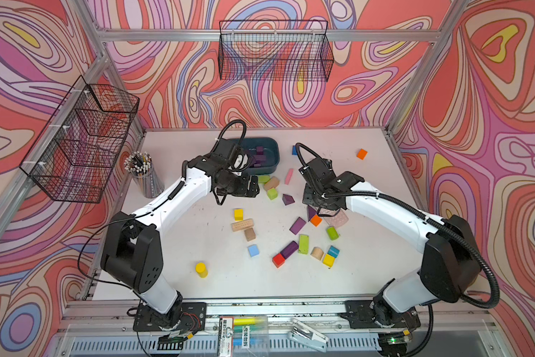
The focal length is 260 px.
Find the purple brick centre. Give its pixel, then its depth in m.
(299, 223), 0.926 m
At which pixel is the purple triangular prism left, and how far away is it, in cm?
(287, 199), 96.5 cm
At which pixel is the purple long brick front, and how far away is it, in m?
(292, 246), 0.861 m
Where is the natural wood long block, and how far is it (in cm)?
(248, 223), 92.1 cm
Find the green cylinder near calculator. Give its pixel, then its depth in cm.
(331, 231), 89.2 cm
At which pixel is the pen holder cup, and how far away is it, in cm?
(140, 166), 86.8 cm
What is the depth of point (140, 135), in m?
1.255
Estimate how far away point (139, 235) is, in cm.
48.6
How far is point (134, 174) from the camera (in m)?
0.875
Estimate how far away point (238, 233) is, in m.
0.905
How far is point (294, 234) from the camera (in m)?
0.908
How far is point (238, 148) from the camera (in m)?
0.711
